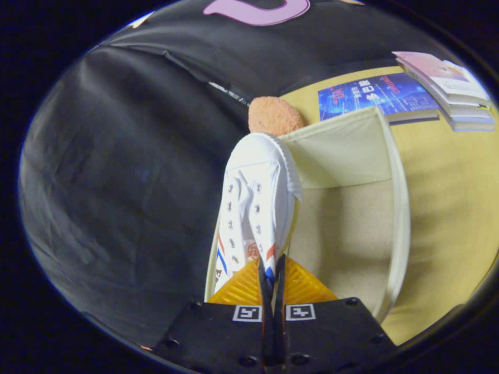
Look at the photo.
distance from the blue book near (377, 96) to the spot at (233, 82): 57.4 cm
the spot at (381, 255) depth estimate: 17.9 cm
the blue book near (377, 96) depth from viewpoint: 22.1 cm
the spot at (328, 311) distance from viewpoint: 5.1 cm
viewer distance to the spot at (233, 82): 59.2 cm
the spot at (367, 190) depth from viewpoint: 22.8 cm
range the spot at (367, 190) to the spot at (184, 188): 51.2 cm
